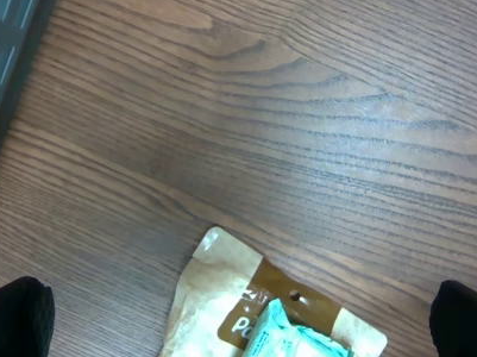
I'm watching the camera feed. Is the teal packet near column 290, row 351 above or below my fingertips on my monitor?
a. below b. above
a
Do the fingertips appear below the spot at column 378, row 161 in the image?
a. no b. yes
b
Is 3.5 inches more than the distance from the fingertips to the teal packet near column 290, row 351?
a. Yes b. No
b
